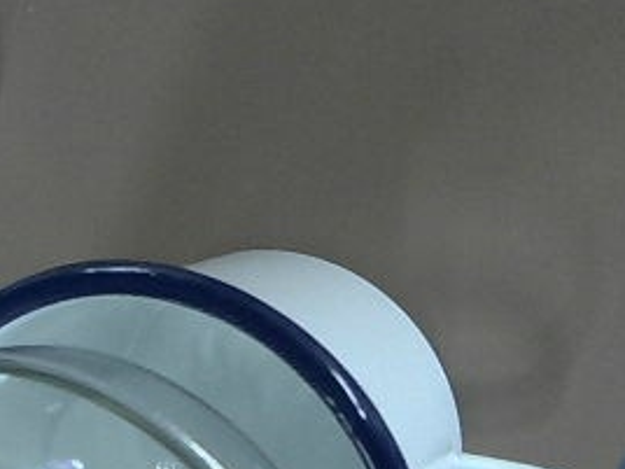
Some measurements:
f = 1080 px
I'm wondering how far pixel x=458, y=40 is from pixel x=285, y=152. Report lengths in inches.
2.1 in.
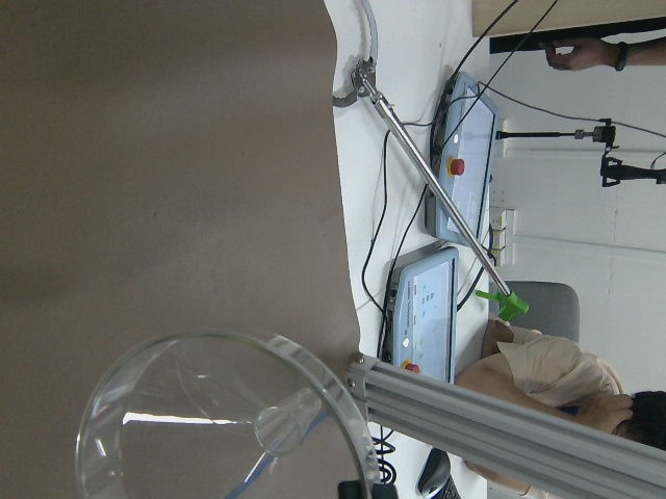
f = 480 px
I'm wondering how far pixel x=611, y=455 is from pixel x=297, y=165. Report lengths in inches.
13.2 in.
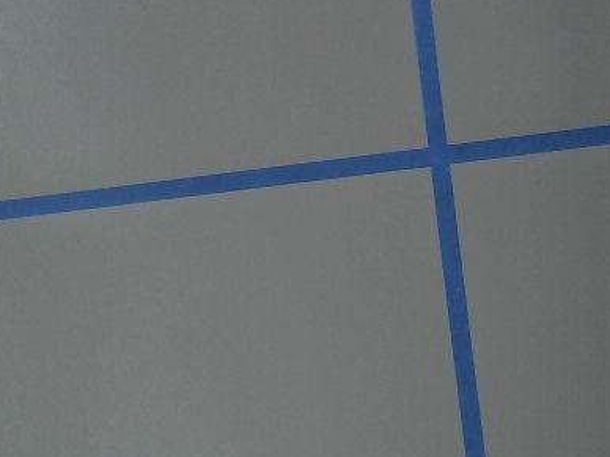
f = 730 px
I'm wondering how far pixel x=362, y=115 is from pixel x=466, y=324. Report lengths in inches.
4.7 in.
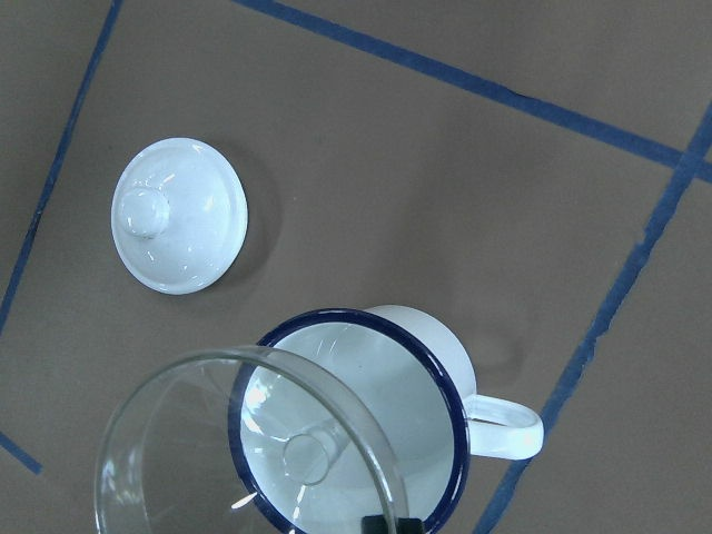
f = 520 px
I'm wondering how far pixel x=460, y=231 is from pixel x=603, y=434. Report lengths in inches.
5.4 in.
